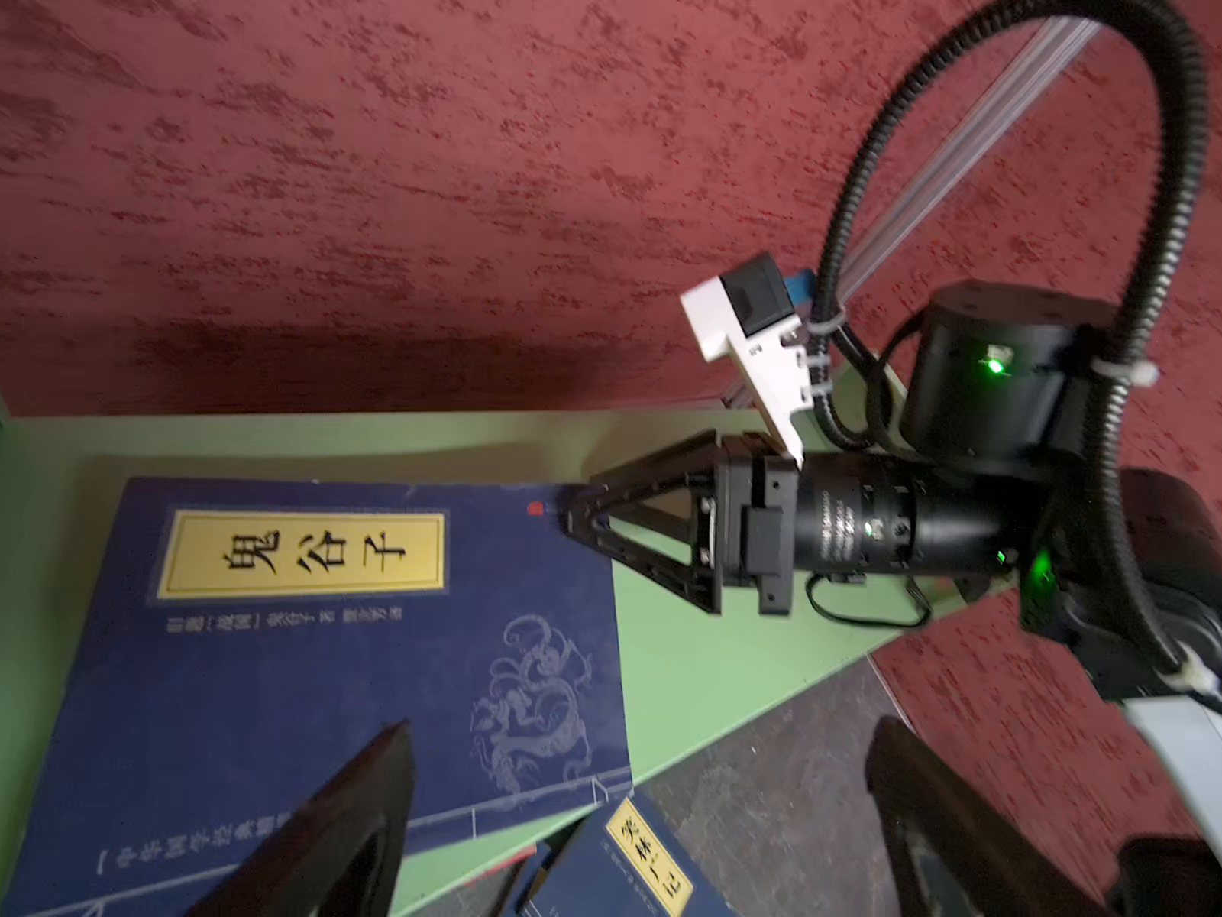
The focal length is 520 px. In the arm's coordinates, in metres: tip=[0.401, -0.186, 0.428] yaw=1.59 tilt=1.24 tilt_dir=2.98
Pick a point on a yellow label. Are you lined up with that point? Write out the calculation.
Yellow label: pixel (237, 555)
Where the gripper would land if lowered straight down: (460, 841)
Error right in the image: about -0.101 m
Error up in the image: about 0.073 m
Image right, in the arm's axes = (cos(yaw), sin(yaw)) = (cos(1.59), sin(1.59)) = (-0.019, 1.000)
Image up, in the arm's axes = (-sin(yaw), cos(yaw)) = (-1.000, -0.019)
Move = error right * image right + error up * image up = -0.101 * (-0.019, 1.000) + 0.073 * (-1.000, -0.019) = (-0.071, -0.102) m
Goal = tip + move = (0.401, -0.186) + (-0.071, -0.102) = (0.330, -0.288) m
Distance to move = sqrt((-0.071)^2 + (-0.102)^2) = 0.124 m
Lined up (within 0.02 m)? 0.124 >= 0.02, so no
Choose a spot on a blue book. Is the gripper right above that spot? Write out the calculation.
Blue book: pixel (298, 616)
Where the gripper would land if lowered straight down: (460, 841)
Error right in the image: about -0.075 m
Error up in the image: about 0.057 m
Image right, in the arm's axes = (cos(yaw), sin(yaw)) = (cos(1.59), sin(1.59)) = (-0.019, 1.000)
Image up, in the arm's axes = (-sin(yaw), cos(yaw)) = (-1.000, -0.019)
Move = error right * image right + error up * image up = -0.075 * (-0.019, 1.000) + 0.057 * (-1.000, -0.019) = (-0.056, -0.076) m
Goal = tip + move = (0.401, -0.186) + (-0.056, -0.076) = (0.345, -0.262) m
Distance to move = sqrt((-0.056)^2 + (-0.076)^2) = 0.094 m
Lined up (within 0.02 m)? 0.094 >= 0.02, so no
